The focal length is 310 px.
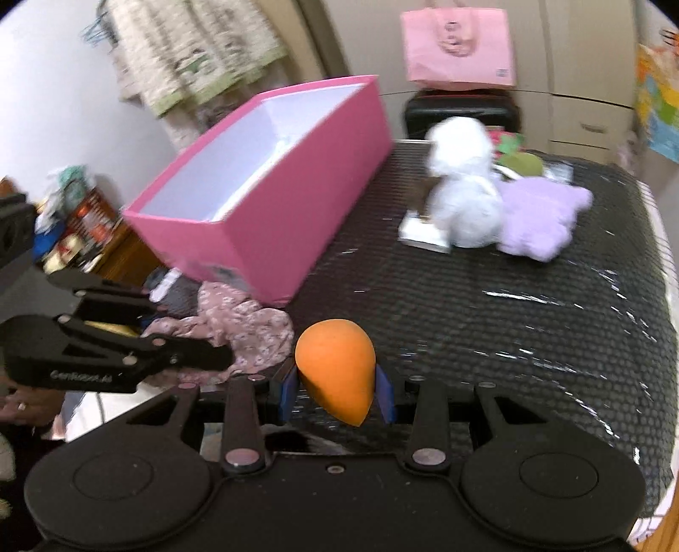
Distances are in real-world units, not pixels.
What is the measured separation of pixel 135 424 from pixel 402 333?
0.644 ft

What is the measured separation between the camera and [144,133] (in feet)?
4.017

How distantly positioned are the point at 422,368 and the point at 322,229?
6.63 inches

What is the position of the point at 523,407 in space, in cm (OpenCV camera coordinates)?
(5.1, 3.0, 7.0)

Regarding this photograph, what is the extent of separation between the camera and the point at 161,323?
179mm

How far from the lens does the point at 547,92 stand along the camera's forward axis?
699 mm

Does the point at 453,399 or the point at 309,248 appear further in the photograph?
the point at 309,248

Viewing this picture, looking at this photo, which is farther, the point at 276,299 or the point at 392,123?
the point at 392,123

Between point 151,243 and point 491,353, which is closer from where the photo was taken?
point 491,353

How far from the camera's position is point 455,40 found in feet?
2.059

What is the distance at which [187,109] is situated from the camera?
0.853 meters

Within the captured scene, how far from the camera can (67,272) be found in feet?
0.597

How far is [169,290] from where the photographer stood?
0.362 m

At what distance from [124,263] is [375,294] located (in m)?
1.128

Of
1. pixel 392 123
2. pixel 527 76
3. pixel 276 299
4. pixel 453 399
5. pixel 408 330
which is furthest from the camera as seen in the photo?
pixel 392 123

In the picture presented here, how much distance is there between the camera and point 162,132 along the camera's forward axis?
1308 millimetres

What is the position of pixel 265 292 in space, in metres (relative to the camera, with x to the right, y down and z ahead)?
(-0.059, -0.002, 0.265)

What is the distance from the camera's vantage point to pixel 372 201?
341mm

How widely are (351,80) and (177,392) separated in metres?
0.400

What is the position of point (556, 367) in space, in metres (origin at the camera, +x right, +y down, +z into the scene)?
(0.152, 0.050, 0.175)

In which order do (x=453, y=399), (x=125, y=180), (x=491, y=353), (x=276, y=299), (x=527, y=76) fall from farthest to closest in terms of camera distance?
(x=125, y=180) > (x=527, y=76) > (x=276, y=299) > (x=491, y=353) > (x=453, y=399)

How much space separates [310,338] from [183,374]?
0.302 ft

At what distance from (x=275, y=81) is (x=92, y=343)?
130.6cm
